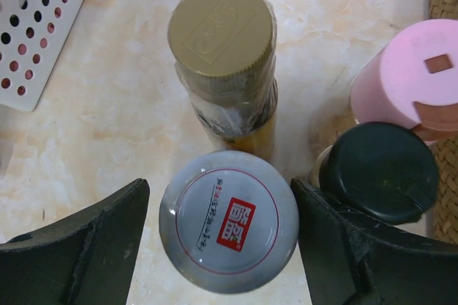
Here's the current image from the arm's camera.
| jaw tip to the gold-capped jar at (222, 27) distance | 9 centimetres |
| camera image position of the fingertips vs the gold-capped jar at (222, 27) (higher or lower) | lower |
